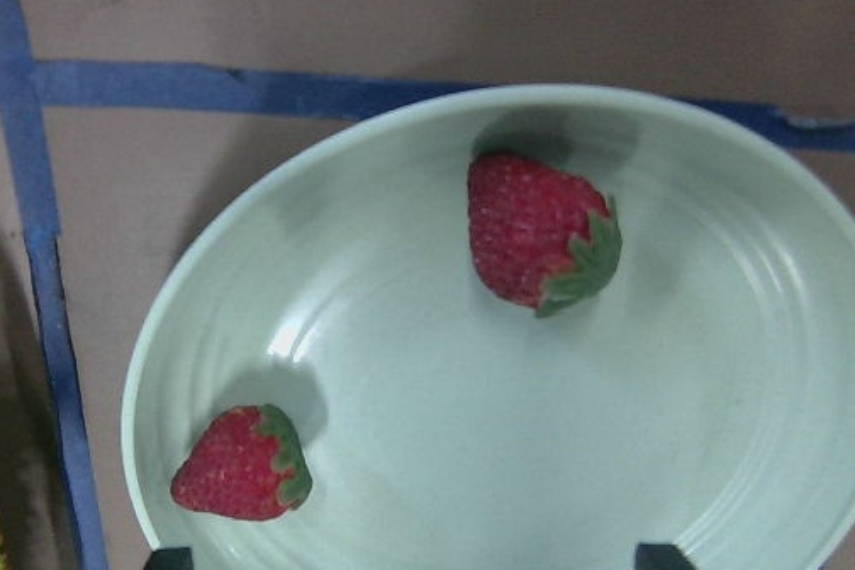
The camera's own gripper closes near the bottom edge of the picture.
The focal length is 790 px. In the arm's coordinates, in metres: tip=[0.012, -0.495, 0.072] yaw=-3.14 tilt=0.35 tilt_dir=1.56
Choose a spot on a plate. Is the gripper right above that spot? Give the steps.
Plate: at (496, 450)
Where the gripper would land: (403, 388)
Gap right in the image ≈ 0.027 m
Gap up in the image ≈ -0.022 m
Image right, in the arm's axes = (cos(yaw), sin(yaw)) = (cos(-3.14), sin(-3.14)) = (-1.000, -0.002)
Image up, in the arm's axes = (-sin(yaw), cos(yaw)) = (0.002, -1.000)
Move = gap right × image right + gap up × image up = 0.027 × (-1.000, -0.002) + (-0.022) × (0.002, -1.000) = (-0.027, 0.022) m
Goal = tip + move = (0.012, -0.495) + (-0.027, 0.022) = (-0.015, -0.473) m
Distance to move = √((-0.027)² + 0.022²) = 0.035 m
Lined up (within 0.02 m)? 0.035 ≥ 0.02, so no
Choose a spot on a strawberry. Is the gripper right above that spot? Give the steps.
Strawberry: at (543, 229)
Where the gripper would land: (403, 388)
Gap right in the image ≈ 0.028 m
Gap up in the image ≈ 0.054 m
Image right, in the arm's axes = (cos(yaw), sin(yaw)) = (cos(-3.14), sin(-3.14)) = (-1.000, -0.002)
Image up, in the arm's axes = (-sin(yaw), cos(yaw)) = (0.002, -1.000)
Move = gap right × image right + gap up × image up = 0.028 × (-1.000, -0.002) + 0.054 × (0.002, -1.000) = (-0.028, -0.054) m
Goal = tip + move = (0.012, -0.495) + (-0.028, -0.054) = (-0.016, -0.549) m
Distance to move = √((-0.028)² + (-0.054)²) = 0.061 m
Lined up (within 0.02 m)? 0.061 ≥ 0.02, so no
